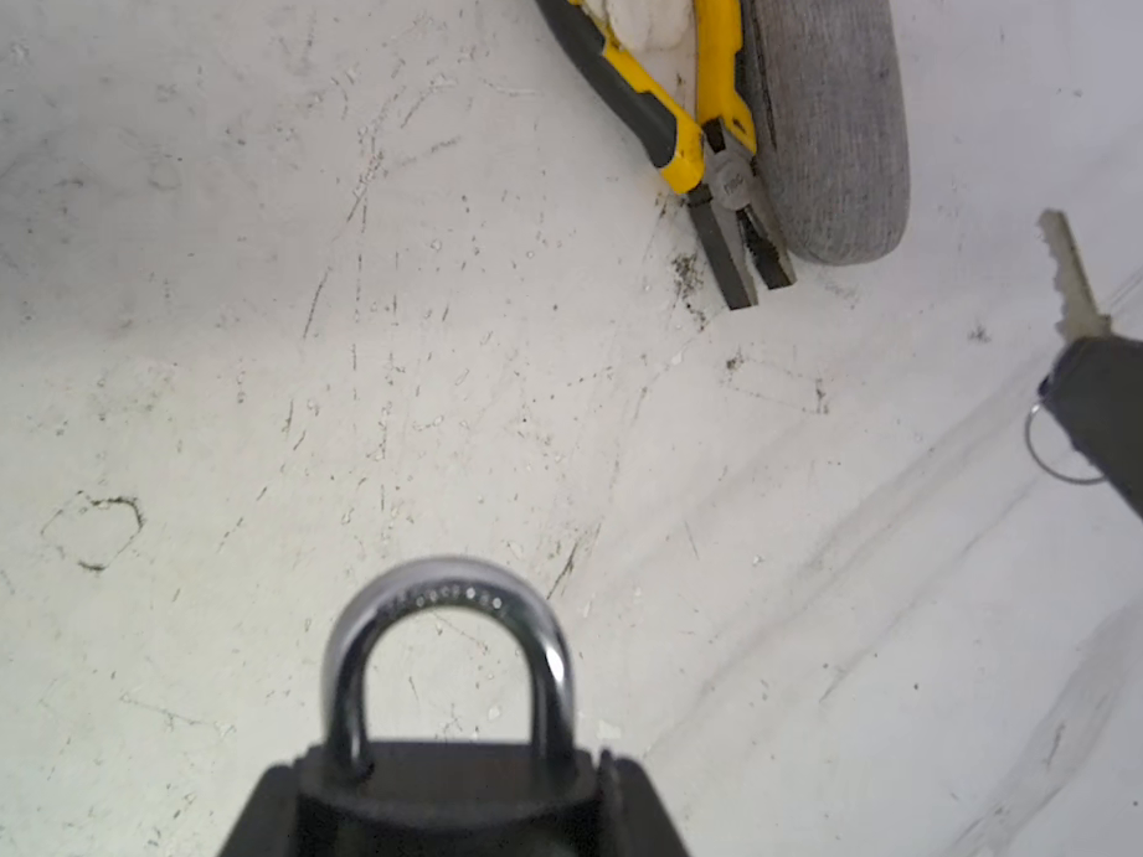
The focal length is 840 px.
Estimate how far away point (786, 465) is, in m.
0.322
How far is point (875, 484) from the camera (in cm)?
33.8
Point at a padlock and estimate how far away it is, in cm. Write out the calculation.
Position in the image: (446, 830)
Endpoints: (302, 814), (596, 803)
Size in the image = sqrt((596 - 302)**2 + (814 - 803)**2) = 294 px
Real size ~ 2.9 cm
Depth = focal length * real size / size in the image = 840 * 2.9 / 294 = 8.3 cm
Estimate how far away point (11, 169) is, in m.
0.229
